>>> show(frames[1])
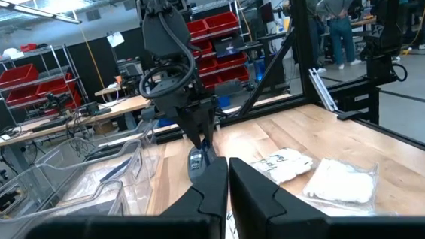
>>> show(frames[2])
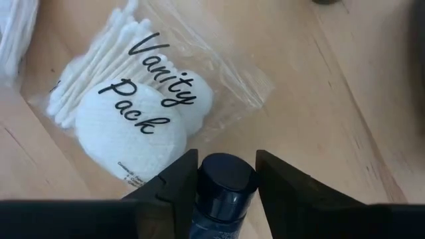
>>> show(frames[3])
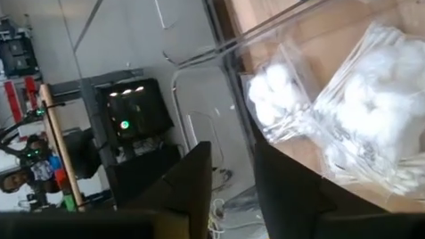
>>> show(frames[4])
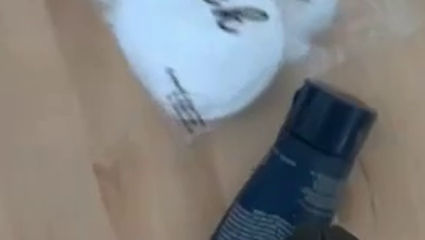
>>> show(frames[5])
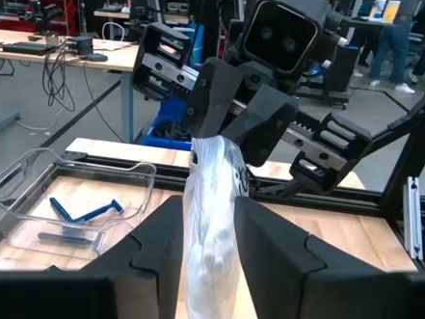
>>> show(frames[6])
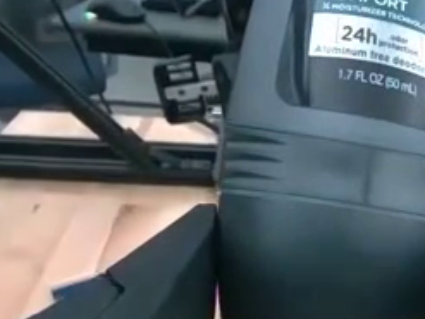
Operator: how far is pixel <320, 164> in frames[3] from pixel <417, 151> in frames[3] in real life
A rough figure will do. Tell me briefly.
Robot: The distance is about 10 cm.
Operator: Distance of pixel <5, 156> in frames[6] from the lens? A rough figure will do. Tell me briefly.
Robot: Estimated at 71 cm.
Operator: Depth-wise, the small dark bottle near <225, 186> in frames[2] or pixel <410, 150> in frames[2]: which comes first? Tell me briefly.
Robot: The small dark bottle near <225, 186> in frames[2] is nearer.
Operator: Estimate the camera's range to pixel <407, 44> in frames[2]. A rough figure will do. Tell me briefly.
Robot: Maybe 11 cm.
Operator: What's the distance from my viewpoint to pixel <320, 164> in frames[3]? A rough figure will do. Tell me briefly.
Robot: 31 cm or so.
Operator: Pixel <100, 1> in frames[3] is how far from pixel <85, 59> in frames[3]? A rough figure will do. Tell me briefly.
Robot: Around 109 cm, point to point.
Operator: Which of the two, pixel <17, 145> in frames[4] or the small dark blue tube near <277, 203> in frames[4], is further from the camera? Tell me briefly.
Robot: Pixel <17, 145> in frames[4] is deeper.
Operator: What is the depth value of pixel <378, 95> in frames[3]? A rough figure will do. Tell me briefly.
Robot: Estimated at 18 cm.
